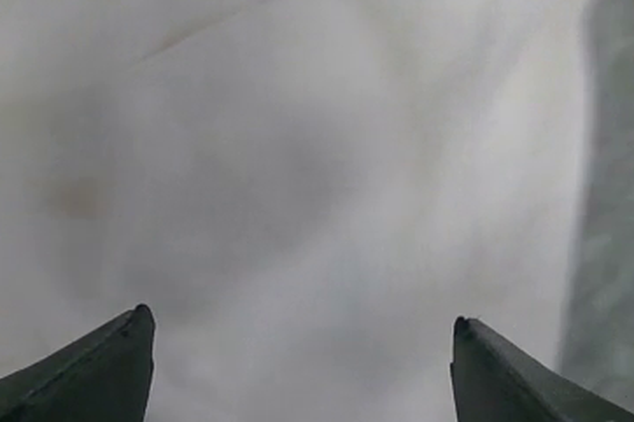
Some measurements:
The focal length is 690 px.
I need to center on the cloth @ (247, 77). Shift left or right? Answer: left
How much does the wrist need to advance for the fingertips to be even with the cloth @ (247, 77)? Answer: 0.080 m
